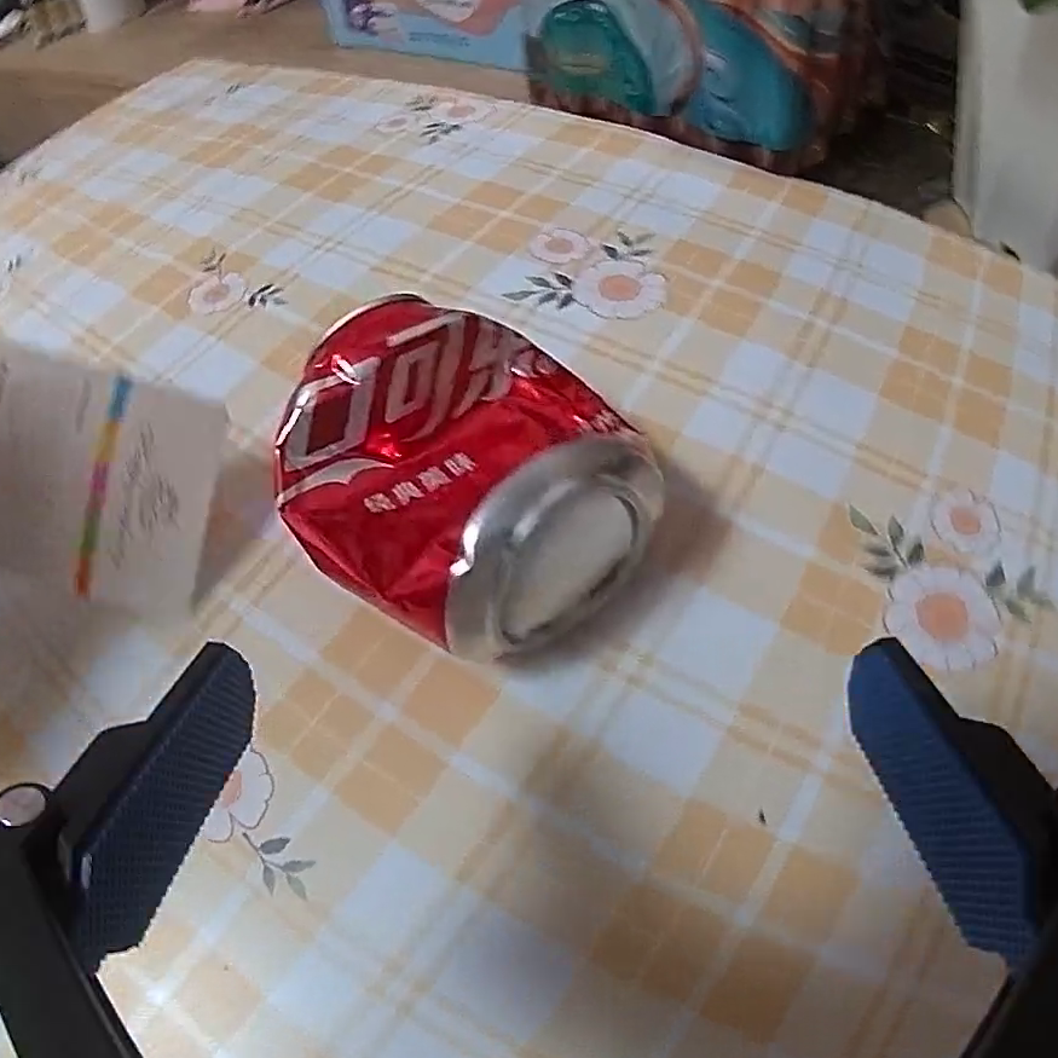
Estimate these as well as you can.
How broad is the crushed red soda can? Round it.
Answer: about 10cm
